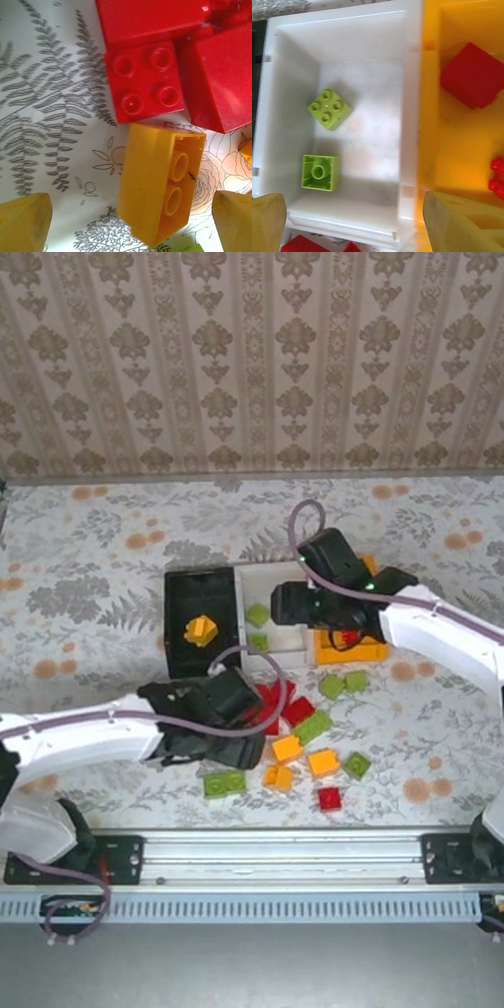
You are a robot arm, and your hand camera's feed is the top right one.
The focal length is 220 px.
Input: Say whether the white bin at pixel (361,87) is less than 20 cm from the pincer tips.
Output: Yep
